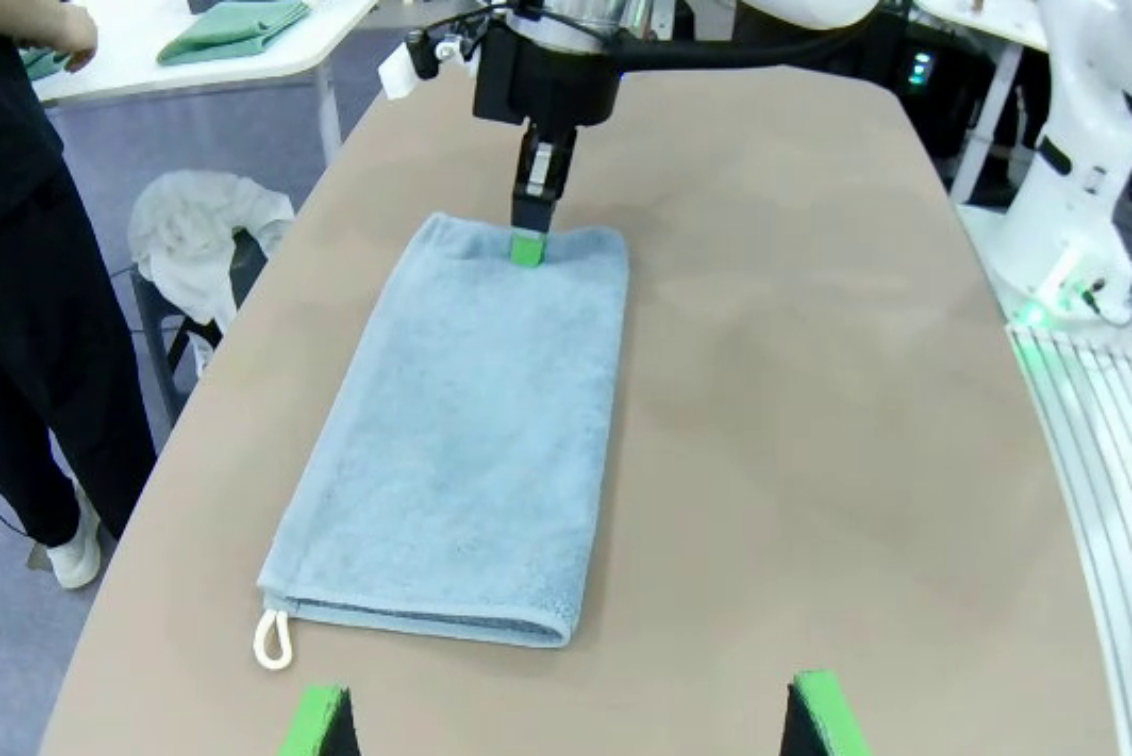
I'd like to know the width of the light blue-grey towel. 174 mm
Checking: how far is the light blue-grey towel from my camera right now? 438 mm
